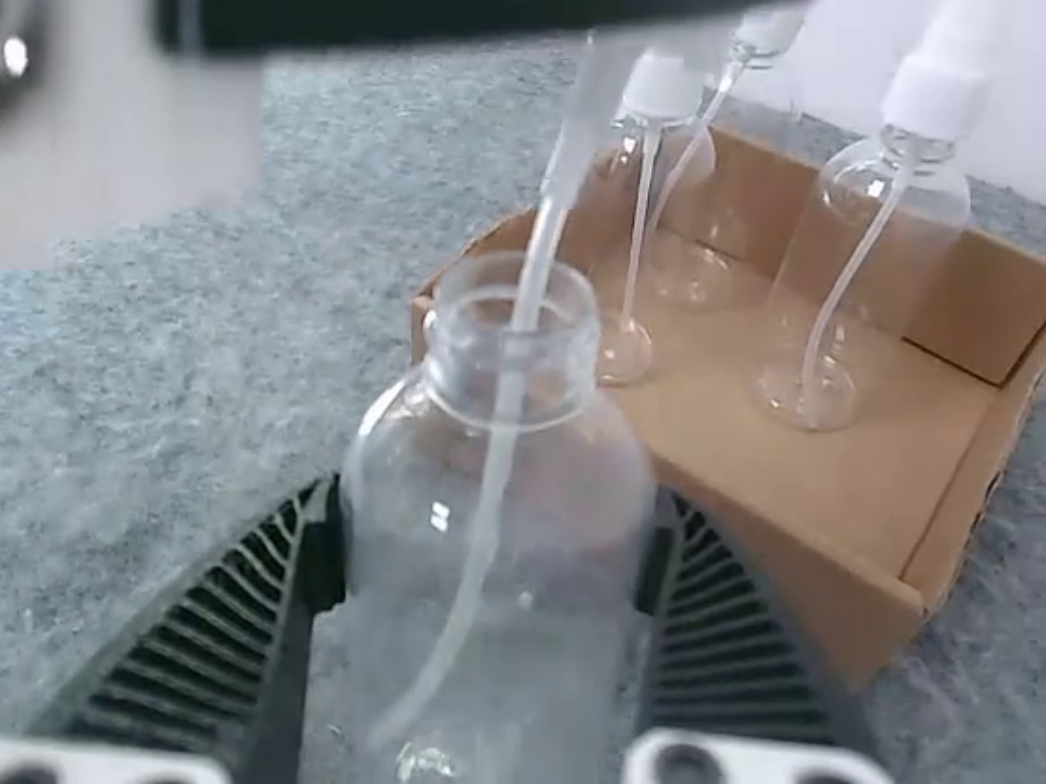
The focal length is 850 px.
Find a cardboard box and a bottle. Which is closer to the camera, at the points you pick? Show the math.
Cardboard box: at (860, 514), depth ≈ 26.7 cm
Bottle: at (557, 505), depth ≈ 10.7 cm
Depths: 10.7 < 26.7
Answer: bottle
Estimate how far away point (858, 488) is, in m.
0.274
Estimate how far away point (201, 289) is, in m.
0.324
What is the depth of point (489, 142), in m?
0.398
